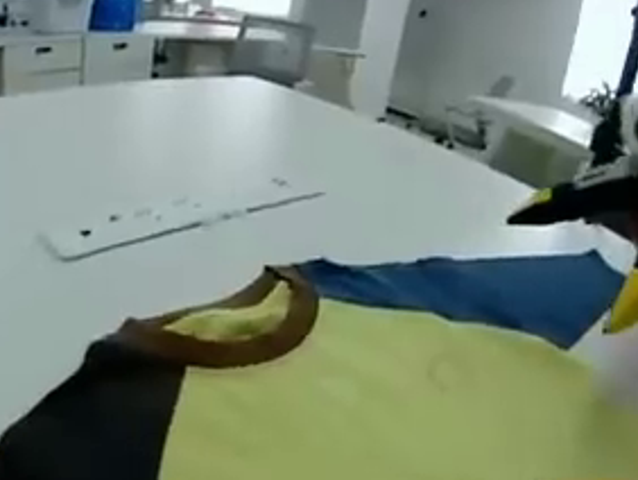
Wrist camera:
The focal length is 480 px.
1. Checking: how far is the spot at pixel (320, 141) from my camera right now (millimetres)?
724 millimeters
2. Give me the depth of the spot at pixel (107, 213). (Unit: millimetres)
388 millimeters
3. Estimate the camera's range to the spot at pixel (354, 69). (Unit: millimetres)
4034 millimeters
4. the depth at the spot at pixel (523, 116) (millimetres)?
2106 millimeters
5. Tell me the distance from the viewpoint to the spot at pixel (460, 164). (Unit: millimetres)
807 millimeters
